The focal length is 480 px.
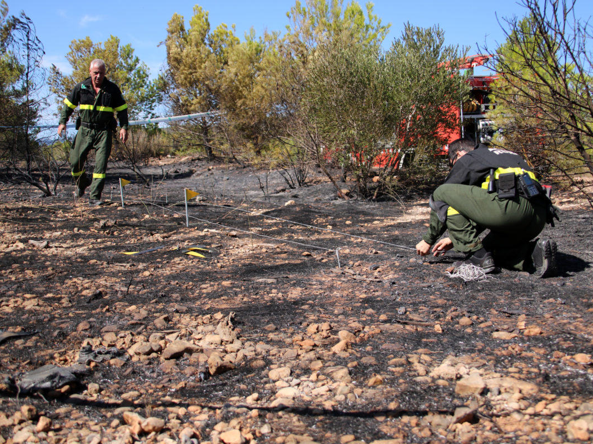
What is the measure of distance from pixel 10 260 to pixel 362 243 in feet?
10.0

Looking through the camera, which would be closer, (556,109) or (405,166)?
(556,109)

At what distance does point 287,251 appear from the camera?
4510mm

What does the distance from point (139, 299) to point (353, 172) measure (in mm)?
6076

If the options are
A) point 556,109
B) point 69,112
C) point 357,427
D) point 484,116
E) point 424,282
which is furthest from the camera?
point 484,116

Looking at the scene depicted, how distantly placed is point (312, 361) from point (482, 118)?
11.4 m

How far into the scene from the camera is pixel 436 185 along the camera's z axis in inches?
398

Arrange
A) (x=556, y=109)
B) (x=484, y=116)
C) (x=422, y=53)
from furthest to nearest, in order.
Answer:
(x=484, y=116), (x=422, y=53), (x=556, y=109)

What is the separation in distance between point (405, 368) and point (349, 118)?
20.9 feet

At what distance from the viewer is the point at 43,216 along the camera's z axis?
5503 mm

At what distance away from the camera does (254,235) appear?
5211mm

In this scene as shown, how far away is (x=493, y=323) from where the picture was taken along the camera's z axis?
2527 millimetres

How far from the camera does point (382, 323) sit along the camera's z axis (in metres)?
2.64

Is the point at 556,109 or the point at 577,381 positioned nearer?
the point at 577,381

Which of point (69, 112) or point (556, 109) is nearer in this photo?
point (556, 109)

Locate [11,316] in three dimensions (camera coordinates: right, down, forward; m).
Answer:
(-1.55, 0.51, 2.65)

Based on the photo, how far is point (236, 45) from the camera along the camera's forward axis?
15798 millimetres

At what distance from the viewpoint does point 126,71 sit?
2269 centimetres

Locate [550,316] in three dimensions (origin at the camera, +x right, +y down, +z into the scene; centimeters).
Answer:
(135, 50, 254)

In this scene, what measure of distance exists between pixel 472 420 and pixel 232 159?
14.7 metres

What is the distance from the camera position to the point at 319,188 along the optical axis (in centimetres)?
997

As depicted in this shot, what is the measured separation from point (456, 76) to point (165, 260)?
698 centimetres

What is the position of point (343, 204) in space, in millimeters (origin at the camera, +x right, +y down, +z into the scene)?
(803, -301, 8270)
